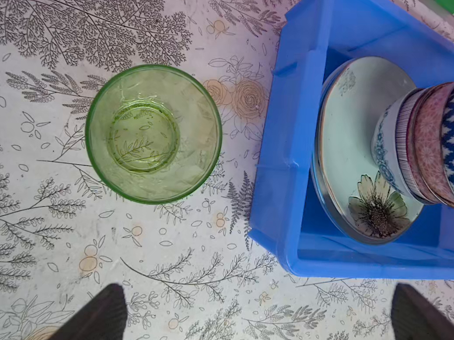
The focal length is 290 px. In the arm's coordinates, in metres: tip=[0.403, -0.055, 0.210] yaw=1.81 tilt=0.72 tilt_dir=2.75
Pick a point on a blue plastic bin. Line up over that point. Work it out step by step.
Blue plastic bin: at (344, 23)
Going straight down, the gripper lands at: (155, 212)
Gap right in the image ≈ 0.178 m
Gap up in the image ≈ 0.182 m
Image right, in the arm's axes = (cos(yaw), sin(yaw)) = (cos(1.81), sin(1.81)) = (-0.237, 0.972)
Image up, in the arm's axes = (-sin(yaw), cos(yaw)) = (-0.972, -0.237)
Move = gap right × image right + gap up × image up = 0.178 × (-0.237, 0.972) + 0.182 × (-0.972, -0.237) = (-0.219, 0.130) m
Target = tip + move = (0.403, -0.055) + (-0.219, 0.130) = (0.184, 0.075) m
Distance to move = √((-0.219)² + 0.130²) = 0.255 m
Lined up before moving (within 0.02 m)? 0.255 ≥ 0.02, so no
